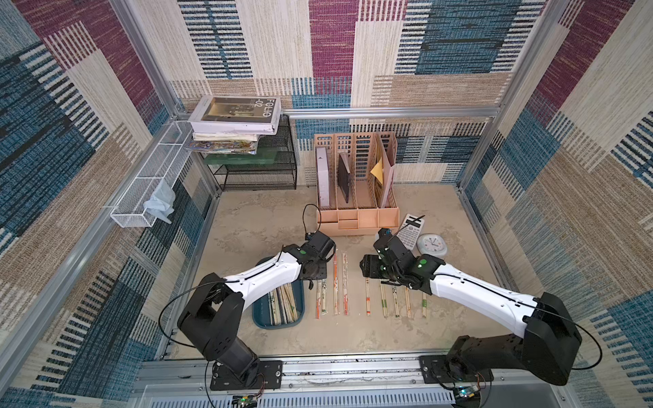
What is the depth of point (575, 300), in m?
0.705
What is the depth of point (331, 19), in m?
0.743
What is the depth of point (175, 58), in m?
0.818
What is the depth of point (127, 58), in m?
0.741
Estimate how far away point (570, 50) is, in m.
0.701
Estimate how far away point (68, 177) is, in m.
0.564
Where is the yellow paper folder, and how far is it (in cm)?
(377, 171), 91.5 cm
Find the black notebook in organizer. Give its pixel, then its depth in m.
(343, 163), 1.070 m
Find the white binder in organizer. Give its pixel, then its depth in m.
(322, 162), 1.039 m
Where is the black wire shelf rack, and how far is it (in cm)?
(282, 175), 122.2 cm
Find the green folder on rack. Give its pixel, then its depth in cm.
(264, 156), 103.6 cm
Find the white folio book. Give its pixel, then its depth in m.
(252, 115), 0.847 m
